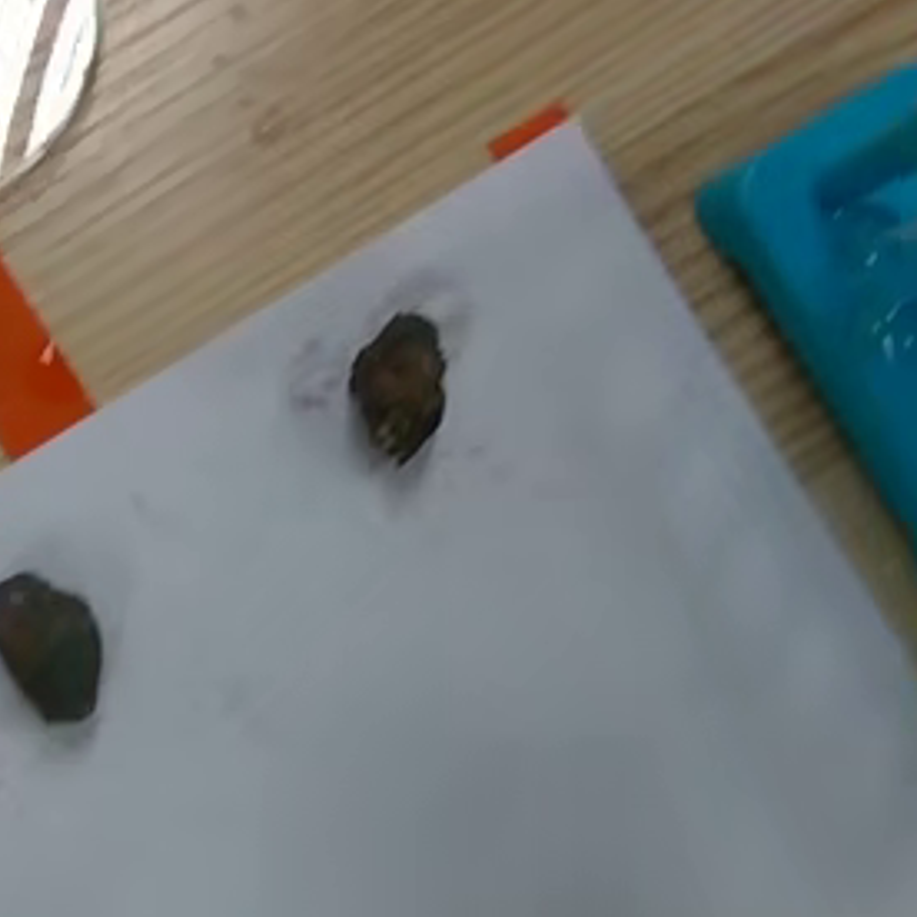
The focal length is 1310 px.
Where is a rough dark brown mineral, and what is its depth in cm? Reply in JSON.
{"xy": [44, 632], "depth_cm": 23.7}
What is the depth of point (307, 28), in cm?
26.9
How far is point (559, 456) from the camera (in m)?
0.267
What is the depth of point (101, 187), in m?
0.263
